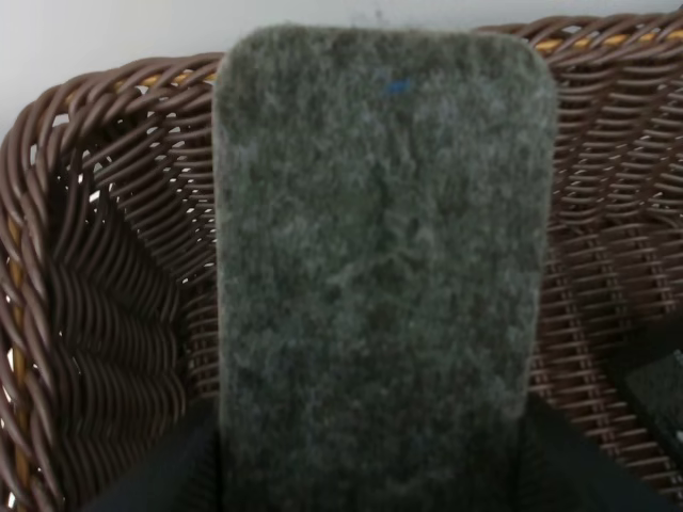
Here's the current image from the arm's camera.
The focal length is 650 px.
**Question:** Give me the range from the camera to the spot at [31, 19]. Answer in a sentence.
**Answer:** In this image, the depth of the spot at [31, 19] is roughly 30.3 cm.

**Question:** i need the depth for the spot at [196, 37]
Answer in a sentence.
**Answer:** From the viewpoint of this photo, the spot at [196, 37] is 30.8 cm away.

**Question:** If I'm looking through this camera, how far away is the spot at [66, 27]? Answer in a sentence.
**Answer:** By my estimate, the spot at [66, 27] is 30.4 cm from the camera.

**Question:** In this picture, how far from the camera is the spot at [174, 37]? Answer in a sentence.
**Answer:** From the viewpoint of this photo, the spot at [174, 37] is 30.7 cm away.

**Question:** What depth does the camera see the spot at [193, 40] at? Answer in a sentence.
**Answer:** The range from the camera to the spot at [193, 40] is 30.8 cm.

**Question:** What's the range from the camera to the spot at [195, 25]? Answer in a sentence.
**Answer:** Looking through the camera, the spot at [195, 25] is about 31.0 cm away.

